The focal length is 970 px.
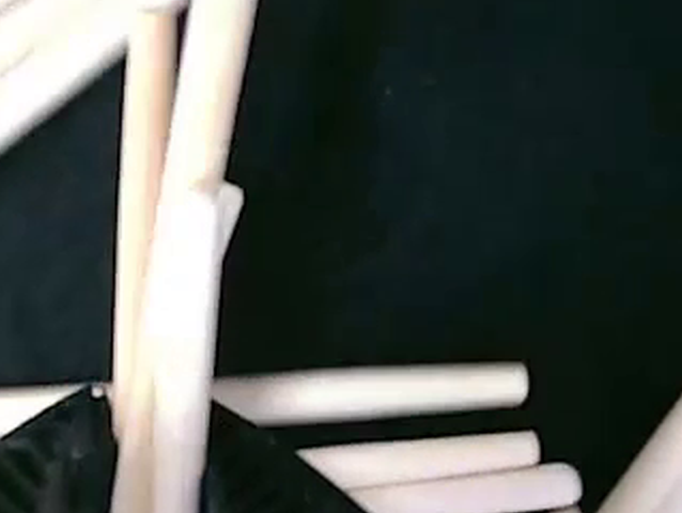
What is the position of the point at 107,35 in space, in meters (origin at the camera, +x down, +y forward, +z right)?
(-0.028, 0.122, -0.029)

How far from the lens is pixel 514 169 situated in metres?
0.138

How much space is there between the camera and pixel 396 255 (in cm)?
13.8

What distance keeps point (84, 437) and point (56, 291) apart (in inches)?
0.91

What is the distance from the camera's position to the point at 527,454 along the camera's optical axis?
0.146 meters

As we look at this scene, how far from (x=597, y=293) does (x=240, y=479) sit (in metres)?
0.060

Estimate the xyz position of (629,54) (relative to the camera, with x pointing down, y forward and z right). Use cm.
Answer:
(-2.6, 13.6, 3.7)

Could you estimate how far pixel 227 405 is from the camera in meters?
0.135

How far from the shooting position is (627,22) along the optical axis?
0.135 m

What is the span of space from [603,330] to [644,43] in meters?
0.039

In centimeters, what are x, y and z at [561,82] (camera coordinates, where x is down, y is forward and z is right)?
(-2.3, 13.6, 2.9)

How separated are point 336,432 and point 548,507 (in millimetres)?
33

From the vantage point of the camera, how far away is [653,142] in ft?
0.458

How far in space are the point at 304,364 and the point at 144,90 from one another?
4.5 centimetres

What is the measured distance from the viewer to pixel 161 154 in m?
0.126

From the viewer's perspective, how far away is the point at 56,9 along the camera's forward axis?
12.0cm

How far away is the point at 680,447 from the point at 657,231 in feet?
0.099

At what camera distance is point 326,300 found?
13.8 cm
